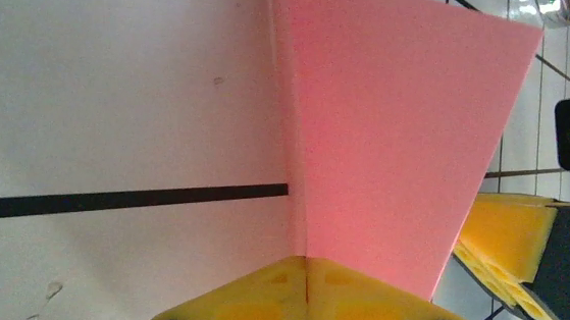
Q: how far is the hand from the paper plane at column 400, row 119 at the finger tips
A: roughly 6 centimetres
